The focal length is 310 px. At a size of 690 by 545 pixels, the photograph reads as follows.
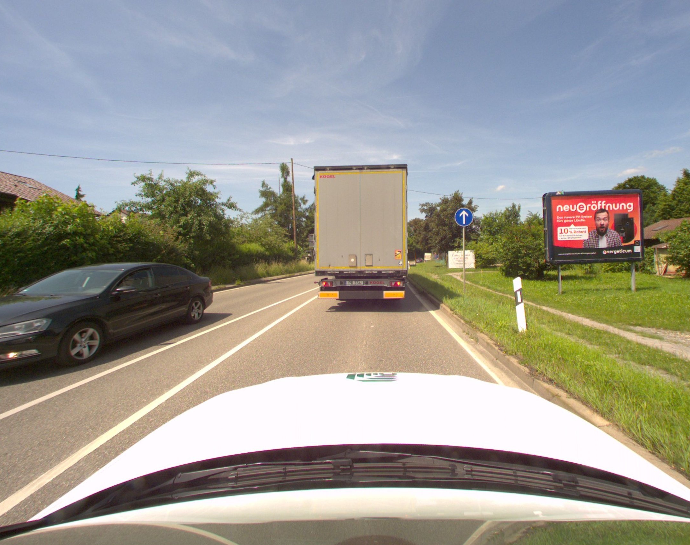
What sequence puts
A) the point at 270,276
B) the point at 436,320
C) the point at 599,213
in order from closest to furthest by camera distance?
the point at 436,320 < the point at 599,213 < the point at 270,276

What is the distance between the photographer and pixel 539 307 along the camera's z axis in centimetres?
946

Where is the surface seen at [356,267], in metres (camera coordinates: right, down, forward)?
(0.34, -0.15, 8.46)

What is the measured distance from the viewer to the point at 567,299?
1059cm

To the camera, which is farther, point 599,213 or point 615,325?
point 599,213

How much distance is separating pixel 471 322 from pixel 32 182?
43888 mm

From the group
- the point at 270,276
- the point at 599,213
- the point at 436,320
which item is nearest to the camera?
the point at 436,320

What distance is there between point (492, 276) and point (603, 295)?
937 cm

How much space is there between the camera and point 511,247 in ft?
58.7

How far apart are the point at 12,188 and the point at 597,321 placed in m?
40.2

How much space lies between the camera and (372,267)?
8.42 metres

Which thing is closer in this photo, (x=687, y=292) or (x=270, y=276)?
(x=687, y=292)

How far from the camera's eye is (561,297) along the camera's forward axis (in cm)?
1094

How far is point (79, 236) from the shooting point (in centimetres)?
1040

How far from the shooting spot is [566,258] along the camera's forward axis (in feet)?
38.3

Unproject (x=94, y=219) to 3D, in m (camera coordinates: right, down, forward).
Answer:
(-8.14, -1.72, 10.72)

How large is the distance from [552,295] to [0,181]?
41155 millimetres

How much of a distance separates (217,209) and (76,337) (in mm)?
13272

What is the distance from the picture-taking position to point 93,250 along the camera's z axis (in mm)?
10760

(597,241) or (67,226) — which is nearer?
(67,226)

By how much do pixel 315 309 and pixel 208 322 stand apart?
2793 mm

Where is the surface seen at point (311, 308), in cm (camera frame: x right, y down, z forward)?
(-97, 103, 944)

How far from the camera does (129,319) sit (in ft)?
19.2
